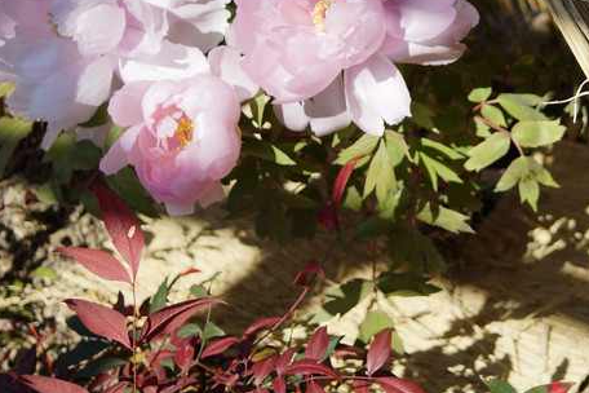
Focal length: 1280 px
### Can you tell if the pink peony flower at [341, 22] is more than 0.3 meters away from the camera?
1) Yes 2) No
1

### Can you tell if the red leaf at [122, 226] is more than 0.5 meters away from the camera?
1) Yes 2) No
1

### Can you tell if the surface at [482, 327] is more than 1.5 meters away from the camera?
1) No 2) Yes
1

